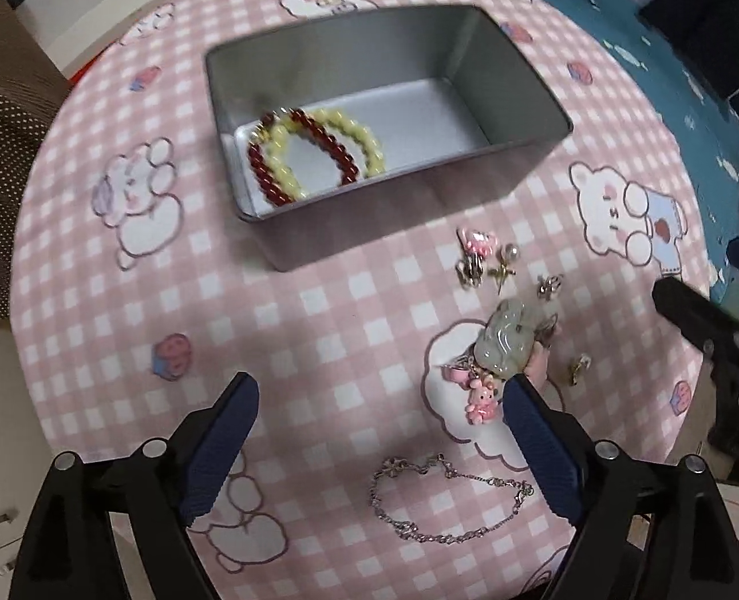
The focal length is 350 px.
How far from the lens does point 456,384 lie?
0.549ft

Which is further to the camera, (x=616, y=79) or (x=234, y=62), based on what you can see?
(x=616, y=79)

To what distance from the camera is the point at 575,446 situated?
0.071 metres

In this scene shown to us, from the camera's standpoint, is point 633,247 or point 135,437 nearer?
point 135,437

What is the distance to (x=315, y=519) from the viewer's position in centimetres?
15.0

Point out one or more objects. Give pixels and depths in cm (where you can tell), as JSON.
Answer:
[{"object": "dark red bead bracelet", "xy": [260, 177]}, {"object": "pale green jade pendant", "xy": [506, 336], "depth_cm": 16.8}, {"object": "grey metal box", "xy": [512, 57], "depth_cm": 13.2}, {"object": "round pink checked table", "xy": [94, 327], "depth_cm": 15.3}, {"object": "silver chain", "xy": [438, 493]}]

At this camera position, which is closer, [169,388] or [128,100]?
[169,388]

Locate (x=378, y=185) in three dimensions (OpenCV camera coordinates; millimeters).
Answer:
(3, -37, 111)

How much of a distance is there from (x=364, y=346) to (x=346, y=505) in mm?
82

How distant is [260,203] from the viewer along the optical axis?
0.170 m

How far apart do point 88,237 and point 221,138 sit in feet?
0.430

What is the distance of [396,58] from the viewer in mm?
165

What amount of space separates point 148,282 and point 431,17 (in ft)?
0.668

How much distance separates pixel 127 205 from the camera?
6.52 inches

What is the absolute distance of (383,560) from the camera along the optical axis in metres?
0.149

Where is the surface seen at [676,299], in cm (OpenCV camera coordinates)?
(11.7, 0.2, 9.6)

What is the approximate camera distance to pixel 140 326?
157 mm

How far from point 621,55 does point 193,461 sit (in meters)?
1.179
